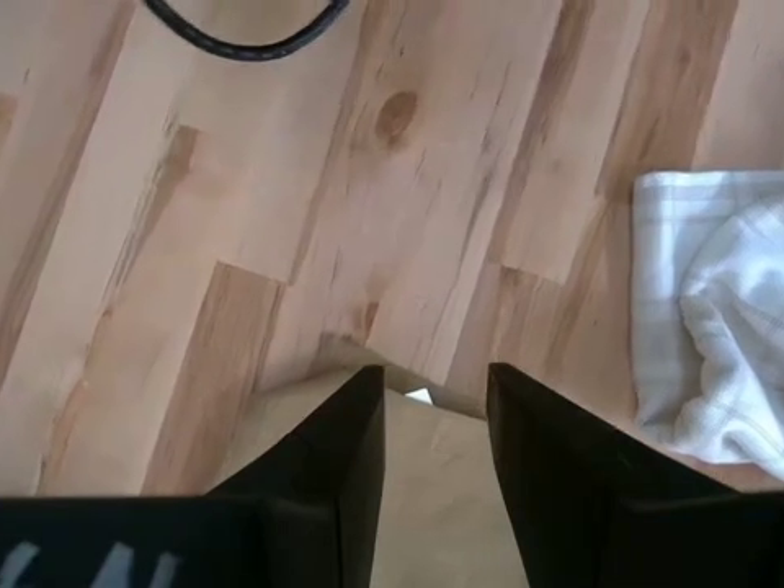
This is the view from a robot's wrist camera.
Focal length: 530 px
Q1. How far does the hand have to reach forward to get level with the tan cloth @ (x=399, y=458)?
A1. 5 in

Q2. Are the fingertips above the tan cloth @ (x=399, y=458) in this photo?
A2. yes

